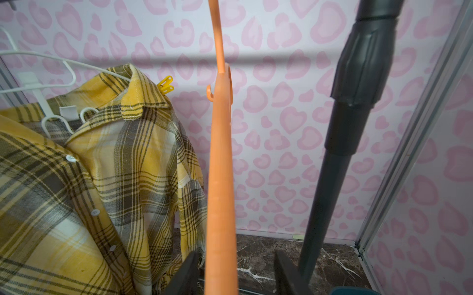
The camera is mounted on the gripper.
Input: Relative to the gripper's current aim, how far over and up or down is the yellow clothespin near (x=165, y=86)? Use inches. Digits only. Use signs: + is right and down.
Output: [-5.1, -1.8]
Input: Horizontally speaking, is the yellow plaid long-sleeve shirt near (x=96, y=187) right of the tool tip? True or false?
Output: false
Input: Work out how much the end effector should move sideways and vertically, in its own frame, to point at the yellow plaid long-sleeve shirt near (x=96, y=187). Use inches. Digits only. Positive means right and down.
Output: [-9.0, 3.4]
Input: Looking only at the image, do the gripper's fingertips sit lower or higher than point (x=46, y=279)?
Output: higher
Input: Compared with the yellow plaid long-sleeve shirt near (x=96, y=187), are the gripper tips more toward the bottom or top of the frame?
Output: bottom
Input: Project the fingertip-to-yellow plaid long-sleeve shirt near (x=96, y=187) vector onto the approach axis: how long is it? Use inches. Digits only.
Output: 5.9
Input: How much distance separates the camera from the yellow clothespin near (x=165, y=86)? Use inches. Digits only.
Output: 12.0
